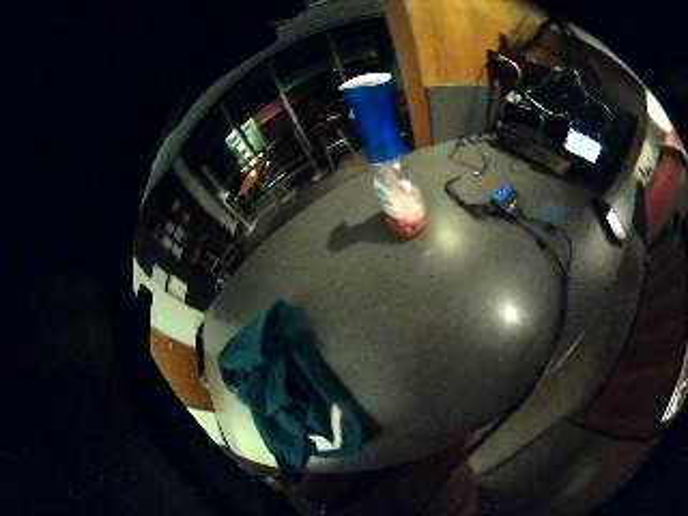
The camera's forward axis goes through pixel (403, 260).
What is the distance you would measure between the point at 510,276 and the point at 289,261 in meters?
0.48

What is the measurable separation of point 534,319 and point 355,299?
29.3 centimetres

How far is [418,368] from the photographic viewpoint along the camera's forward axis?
0.22 metres

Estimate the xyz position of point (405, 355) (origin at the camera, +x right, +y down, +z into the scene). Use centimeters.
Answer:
(0.3, 13.9, 23.2)

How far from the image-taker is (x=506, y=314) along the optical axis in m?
0.23

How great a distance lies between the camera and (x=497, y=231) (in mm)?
297

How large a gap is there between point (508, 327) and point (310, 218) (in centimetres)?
51.5

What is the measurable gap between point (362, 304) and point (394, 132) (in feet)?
0.86

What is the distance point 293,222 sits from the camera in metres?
0.45

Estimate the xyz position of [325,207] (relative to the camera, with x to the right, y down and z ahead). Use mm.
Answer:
(-214, -145, 444)

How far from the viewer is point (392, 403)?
199mm

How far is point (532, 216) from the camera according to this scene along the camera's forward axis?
0.29 m

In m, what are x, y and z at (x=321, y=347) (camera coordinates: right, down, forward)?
(-0.142, 0.151, 0.260)

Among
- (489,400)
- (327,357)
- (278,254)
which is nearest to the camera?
(489,400)

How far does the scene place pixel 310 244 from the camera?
1.273 feet

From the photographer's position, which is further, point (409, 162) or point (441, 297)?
point (409, 162)

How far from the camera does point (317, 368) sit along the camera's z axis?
0.22m

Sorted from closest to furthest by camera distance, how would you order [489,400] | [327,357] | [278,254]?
[489,400]
[327,357]
[278,254]

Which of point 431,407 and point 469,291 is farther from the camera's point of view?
point 469,291

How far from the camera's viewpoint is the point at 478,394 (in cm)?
18.0

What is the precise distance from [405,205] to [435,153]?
0.33 metres

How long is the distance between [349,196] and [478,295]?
0.39m

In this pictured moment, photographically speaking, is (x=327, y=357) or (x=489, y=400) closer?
(x=489, y=400)
